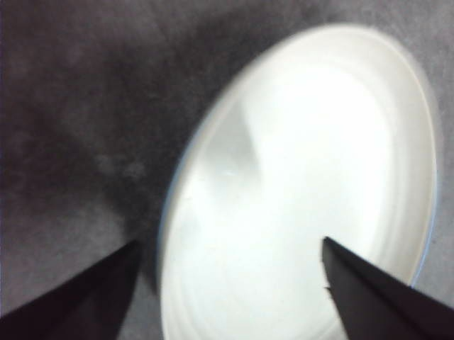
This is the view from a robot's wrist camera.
The approach-axis offset between the TCP and the white plate located at (x=305, y=176) is 2.6 in.
Laterally, the white plate located at (x=305, y=176) lies away from the gripper tips by 1.6 in right.
In the end effector frame, the vertical misalignment between the approach axis and the white plate located at (x=305, y=176) is 0.1 in up.
